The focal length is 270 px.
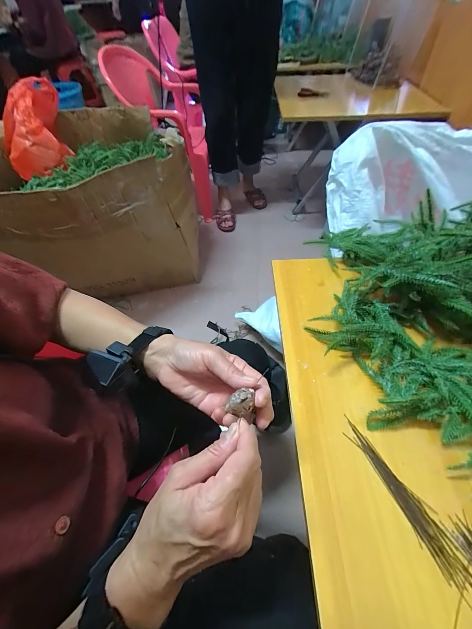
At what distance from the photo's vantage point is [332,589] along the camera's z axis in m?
0.234

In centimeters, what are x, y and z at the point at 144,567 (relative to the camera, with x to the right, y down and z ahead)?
(-6.3, 17.8, 19.4)

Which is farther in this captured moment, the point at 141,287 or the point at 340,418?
the point at 141,287

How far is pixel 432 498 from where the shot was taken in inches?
10.25

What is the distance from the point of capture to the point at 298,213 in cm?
146.2

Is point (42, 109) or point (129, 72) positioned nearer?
point (42, 109)

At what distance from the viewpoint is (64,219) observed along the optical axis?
2.376ft

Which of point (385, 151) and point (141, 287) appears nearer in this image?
point (385, 151)

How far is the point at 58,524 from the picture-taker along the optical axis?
24.6cm

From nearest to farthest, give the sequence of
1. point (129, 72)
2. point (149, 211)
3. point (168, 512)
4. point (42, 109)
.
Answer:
1. point (168, 512)
2. point (149, 211)
3. point (42, 109)
4. point (129, 72)

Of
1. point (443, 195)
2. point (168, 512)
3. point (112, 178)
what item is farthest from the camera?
point (112, 178)

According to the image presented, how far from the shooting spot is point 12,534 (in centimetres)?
22.6

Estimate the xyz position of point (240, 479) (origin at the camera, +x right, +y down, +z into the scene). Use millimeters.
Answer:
(5, 117, 193)

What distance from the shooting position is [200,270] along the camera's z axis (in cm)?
117.8

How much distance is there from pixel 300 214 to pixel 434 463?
138.4 cm

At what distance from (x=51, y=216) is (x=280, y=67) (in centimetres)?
168.6

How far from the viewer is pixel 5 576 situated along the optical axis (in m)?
0.208

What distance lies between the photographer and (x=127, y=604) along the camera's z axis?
18.5 centimetres

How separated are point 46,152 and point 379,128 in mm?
1117

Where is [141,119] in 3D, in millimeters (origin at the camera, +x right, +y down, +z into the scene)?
(-365, -769, 1044)

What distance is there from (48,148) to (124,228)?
526mm

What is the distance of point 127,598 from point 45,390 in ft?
0.670

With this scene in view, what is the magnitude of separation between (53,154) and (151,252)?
0.511 meters
